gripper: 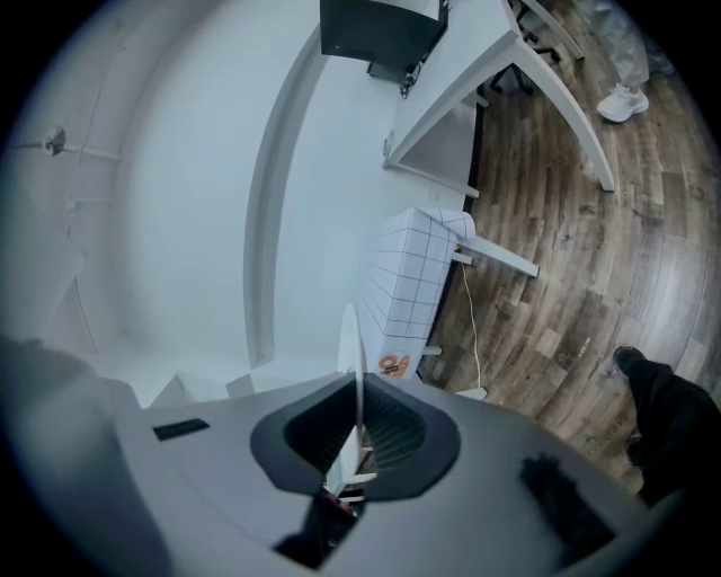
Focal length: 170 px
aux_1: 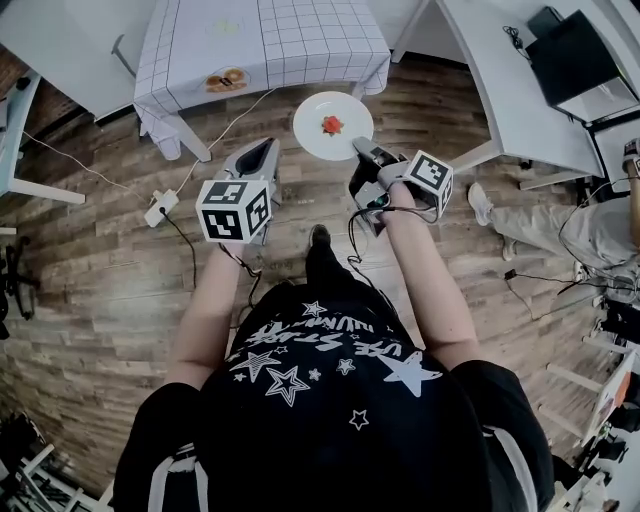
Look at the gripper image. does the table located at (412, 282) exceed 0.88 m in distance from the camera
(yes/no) no
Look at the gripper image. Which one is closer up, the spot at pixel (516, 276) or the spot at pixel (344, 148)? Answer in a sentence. That would be the spot at pixel (516, 276).
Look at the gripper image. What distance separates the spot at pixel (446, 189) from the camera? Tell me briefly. Depth: 0.987 m.
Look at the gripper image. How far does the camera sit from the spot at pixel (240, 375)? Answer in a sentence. The depth is 0.987 m.
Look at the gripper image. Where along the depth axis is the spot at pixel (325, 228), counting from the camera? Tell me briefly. Roughly 0.979 m from the viewpoint.
